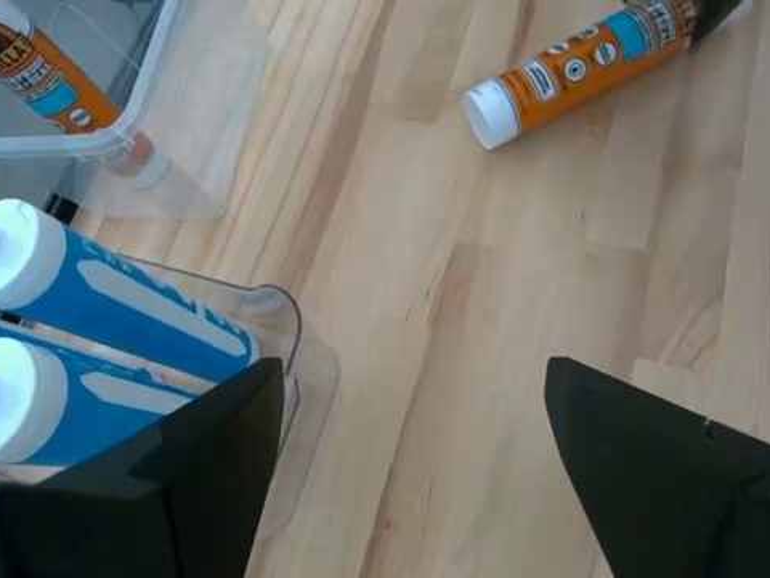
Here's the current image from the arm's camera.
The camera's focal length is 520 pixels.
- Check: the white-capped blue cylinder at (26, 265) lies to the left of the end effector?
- Yes
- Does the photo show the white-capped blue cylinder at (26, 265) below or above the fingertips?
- The white-capped blue cylinder at (26, 265) appears above the fingertips in the photo.
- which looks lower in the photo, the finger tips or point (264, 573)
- In the photo, point (264, 573) appears lower than the finger tips.
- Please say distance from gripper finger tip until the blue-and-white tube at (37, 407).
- 16.4 centimetres in a straight line.
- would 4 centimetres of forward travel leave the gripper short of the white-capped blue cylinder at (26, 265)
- Yes
